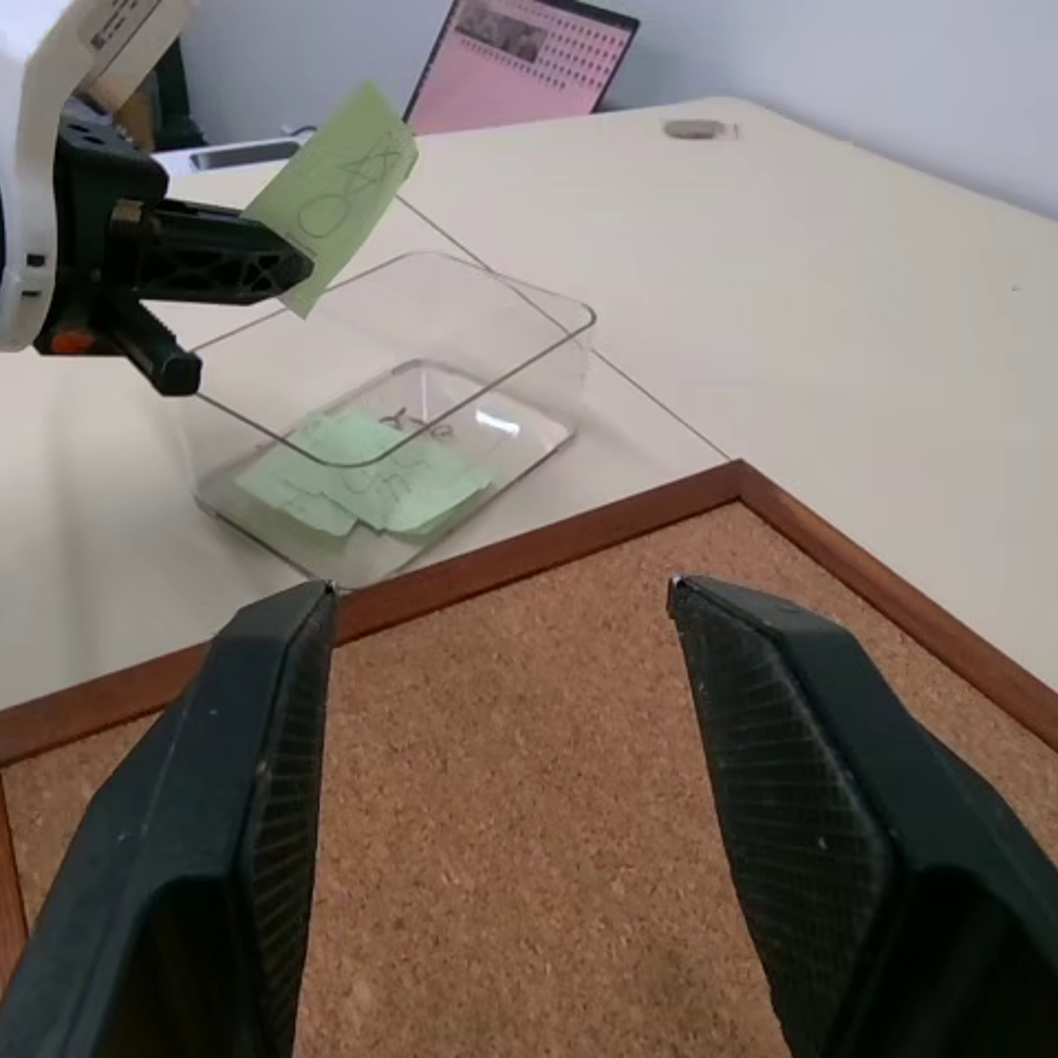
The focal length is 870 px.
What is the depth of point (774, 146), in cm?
68.2
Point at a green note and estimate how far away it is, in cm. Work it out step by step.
Location: (336, 197)
Opposite edges: (289, 159), (371, 230)
Span in the image = √((371 − 289)² + (230 − 159)²) = 108 px
Actual span ≈ 3.6 cm
Distance from the camera = focal length × actual span / span in the image = 870 × 3.6 / 108 = 29.0 cm
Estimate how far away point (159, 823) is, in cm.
6.1
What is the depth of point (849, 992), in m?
0.064
